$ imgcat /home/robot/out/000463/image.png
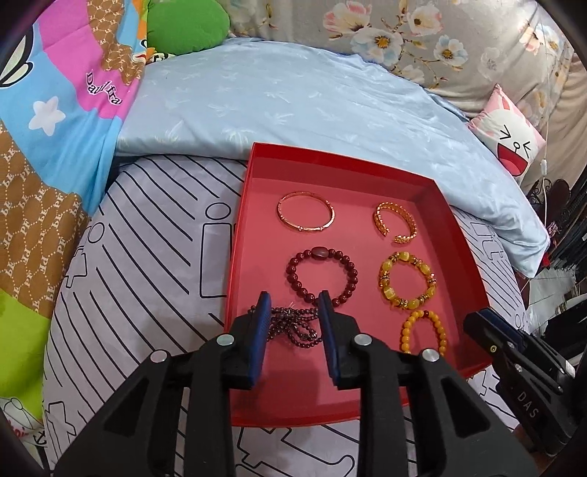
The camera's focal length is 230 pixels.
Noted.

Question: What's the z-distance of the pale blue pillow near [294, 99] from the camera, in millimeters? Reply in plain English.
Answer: The pale blue pillow near [294, 99] sits 333 mm from the camera.

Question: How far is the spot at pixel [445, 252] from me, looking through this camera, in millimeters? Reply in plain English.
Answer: From the lens, the spot at pixel [445, 252] is about 230 mm away.

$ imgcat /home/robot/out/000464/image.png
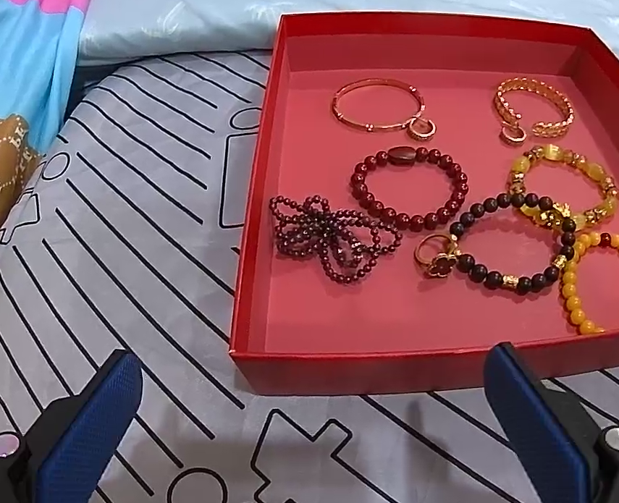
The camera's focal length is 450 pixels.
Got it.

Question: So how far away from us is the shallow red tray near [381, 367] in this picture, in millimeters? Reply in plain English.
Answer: The camera's distance to the shallow red tray near [381, 367] comes out to 149 mm.

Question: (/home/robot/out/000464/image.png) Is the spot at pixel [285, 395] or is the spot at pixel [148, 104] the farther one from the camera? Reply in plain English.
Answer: Out of the spot at pixel [285, 395] and the spot at pixel [148, 104], the one further from the camera is the spot at pixel [148, 104].

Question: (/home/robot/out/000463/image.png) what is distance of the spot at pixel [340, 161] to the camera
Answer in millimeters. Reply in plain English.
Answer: The camera is separated from the spot at pixel [340, 161] by 240 mm.

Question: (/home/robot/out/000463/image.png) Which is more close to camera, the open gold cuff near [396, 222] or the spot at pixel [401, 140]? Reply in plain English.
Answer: From the camera's viewpoint, the closer of the open gold cuff near [396, 222] and the spot at pixel [401, 140] is the open gold cuff near [396, 222].

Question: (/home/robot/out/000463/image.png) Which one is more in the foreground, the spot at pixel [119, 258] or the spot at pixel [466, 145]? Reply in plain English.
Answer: Comparing how far the spot at pixel [119, 258] and the spot at pixel [466, 145] are from the camera, the nearer is the spot at pixel [119, 258].

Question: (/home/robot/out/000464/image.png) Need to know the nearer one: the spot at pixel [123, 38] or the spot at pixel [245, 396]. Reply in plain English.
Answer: Measured from the camera, the closer of the spot at pixel [123, 38] and the spot at pixel [245, 396] is the spot at pixel [245, 396].

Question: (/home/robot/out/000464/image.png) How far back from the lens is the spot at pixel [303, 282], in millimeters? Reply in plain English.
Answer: The distance from the camera to the spot at pixel [303, 282] is 213 mm.

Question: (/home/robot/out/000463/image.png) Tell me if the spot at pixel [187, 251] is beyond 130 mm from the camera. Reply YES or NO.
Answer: YES

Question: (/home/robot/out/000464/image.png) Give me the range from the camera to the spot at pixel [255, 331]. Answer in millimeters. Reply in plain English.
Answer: The spot at pixel [255, 331] sits 179 mm from the camera.

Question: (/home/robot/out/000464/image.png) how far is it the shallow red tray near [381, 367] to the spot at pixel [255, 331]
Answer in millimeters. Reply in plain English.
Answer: Going straight from the shallow red tray near [381, 367] to the spot at pixel [255, 331] covers 56 mm.

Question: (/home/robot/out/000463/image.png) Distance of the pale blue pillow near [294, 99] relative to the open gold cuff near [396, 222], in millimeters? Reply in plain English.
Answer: The straight-line distance between the open gold cuff near [396, 222] and the pale blue pillow near [294, 99] is 262 mm.

